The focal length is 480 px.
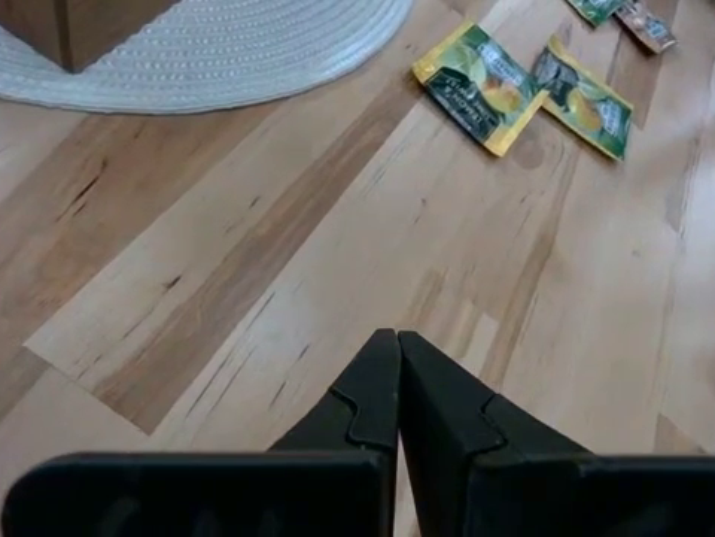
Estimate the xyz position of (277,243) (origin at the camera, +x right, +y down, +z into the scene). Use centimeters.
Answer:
(-3.0, -0.9, 18.0)

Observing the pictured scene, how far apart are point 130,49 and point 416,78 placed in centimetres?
13.4

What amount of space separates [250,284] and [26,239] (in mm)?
69

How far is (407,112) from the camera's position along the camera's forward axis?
0.772 feet

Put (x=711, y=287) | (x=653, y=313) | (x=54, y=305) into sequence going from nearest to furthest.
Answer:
(x=54, y=305) < (x=653, y=313) < (x=711, y=287)

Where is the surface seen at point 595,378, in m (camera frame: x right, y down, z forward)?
(0.109, 0.050, 0.219)

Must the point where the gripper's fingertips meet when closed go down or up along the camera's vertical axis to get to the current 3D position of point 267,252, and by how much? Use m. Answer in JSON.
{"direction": "up", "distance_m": 0.026}

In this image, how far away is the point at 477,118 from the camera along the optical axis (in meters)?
0.250

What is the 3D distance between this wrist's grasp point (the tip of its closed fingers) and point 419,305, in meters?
0.087

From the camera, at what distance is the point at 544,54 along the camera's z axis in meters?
0.305

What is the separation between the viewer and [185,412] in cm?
14.5

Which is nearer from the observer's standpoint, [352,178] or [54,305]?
[54,305]

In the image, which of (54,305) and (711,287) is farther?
(711,287)

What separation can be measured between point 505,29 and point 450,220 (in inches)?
6.26

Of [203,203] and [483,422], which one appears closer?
[483,422]

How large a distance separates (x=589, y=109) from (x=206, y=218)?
248 millimetres

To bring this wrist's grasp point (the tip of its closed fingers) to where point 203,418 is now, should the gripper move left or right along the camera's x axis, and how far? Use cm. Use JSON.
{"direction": "left", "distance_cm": 5.8}

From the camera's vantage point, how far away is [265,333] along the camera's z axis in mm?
165

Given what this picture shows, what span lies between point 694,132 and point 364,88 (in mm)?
280

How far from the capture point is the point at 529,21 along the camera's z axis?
31.7 centimetres

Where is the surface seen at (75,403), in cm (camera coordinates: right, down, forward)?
(-8.0, 3.8, 13.5)

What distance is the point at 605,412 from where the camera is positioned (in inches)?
8.42

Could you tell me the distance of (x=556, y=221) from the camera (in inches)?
9.84

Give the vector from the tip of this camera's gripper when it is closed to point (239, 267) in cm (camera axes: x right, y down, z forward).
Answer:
(-5.2, -2.0, 6.1)

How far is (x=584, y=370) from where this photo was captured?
0.218 metres

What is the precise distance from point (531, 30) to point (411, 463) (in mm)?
314

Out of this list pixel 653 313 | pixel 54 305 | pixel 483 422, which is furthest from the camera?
pixel 653 313
